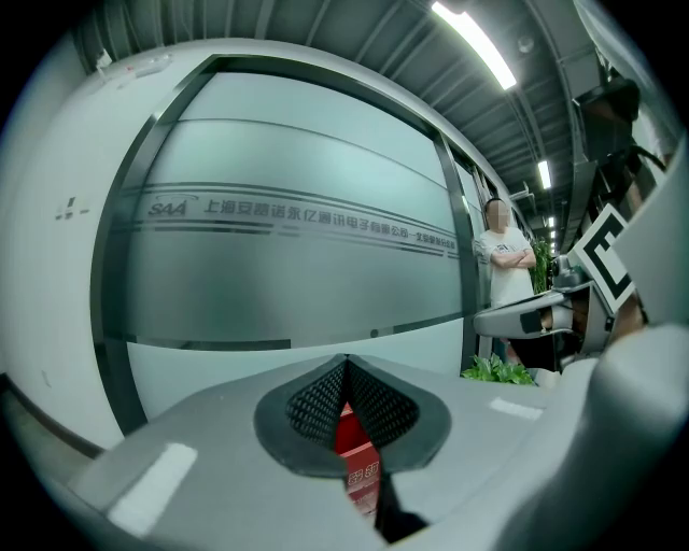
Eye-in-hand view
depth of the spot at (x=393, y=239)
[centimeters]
81.6
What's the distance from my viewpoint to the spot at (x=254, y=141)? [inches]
22.3
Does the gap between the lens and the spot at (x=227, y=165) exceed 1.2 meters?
no
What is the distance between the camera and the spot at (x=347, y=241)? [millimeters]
702
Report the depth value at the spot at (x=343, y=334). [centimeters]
64.9
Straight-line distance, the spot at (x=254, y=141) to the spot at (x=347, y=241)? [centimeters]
64.4
